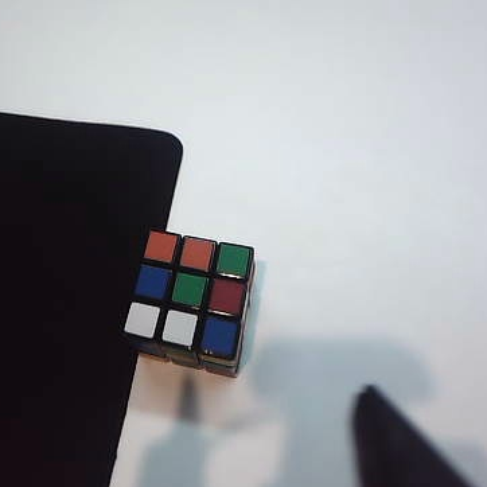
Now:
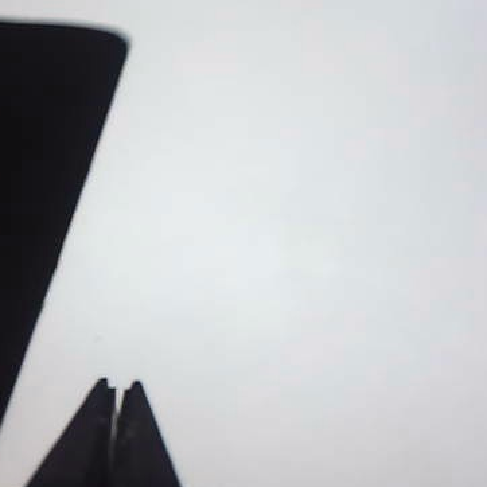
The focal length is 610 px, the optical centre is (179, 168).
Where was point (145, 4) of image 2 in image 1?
[201, 95]
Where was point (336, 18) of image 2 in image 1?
[393, 110]
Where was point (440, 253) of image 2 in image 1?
[478, 405]
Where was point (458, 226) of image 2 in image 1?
out of view
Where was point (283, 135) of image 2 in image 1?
[335, 262]
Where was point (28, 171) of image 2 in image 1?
[102, 307]
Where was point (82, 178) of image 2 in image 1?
hidden
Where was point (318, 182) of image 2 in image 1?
[367, 320]
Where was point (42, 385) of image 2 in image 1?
out of view
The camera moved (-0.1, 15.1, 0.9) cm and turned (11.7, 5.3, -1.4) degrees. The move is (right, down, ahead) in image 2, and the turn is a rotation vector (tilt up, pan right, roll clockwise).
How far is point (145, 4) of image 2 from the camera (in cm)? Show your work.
In image 1: (201, 95)
Lens distortion: small
With the camera's turn undone = (201, 95) rotated by (-11.7, -5.3, 1.4) degrees = (145, 220)
Parallax in y = 220 − 4 = 216 px
Pixels from centre = 220 − 168 = 52 px
Depth = (focal length × move down − pixels from centre × move ahead) / parallax = (610 × 15.1 − 52 × 0.9) / 216 = (9211 − 46.8) / 216 = 9164.2 / 216 = 42.4 cm
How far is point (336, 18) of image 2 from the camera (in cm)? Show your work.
In image 1: (393, 110)
Lens distortion: small
With the camera's turn undone = (393, 110) rotated by (-11.7, -5.3, 1.4) degrees = (332, 239)
Parallax in y = 239 − 18 = 221 px
Pixels from centre = 239 − 168 = 71 px
Depth = (focal length × move down − pixels from centre × move ahead) / parallax = (610 × 15.1 − 71 × 0.9) / 221 = (9211 − 63.9) / 221 = 9147.1 / 221 = 41.4 cm
